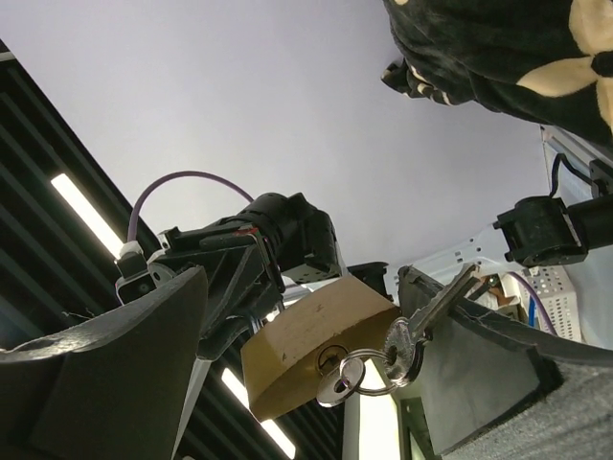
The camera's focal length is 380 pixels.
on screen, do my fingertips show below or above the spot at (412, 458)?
The fingertips appear above the spot at (412, 458) in the image.
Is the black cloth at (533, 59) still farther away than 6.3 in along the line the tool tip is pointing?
yes
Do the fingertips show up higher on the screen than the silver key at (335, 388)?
Yes.
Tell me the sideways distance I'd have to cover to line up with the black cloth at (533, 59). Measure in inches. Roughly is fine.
Looks like 9 in to the right.
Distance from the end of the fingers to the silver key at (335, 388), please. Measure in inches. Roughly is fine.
approx 2 in
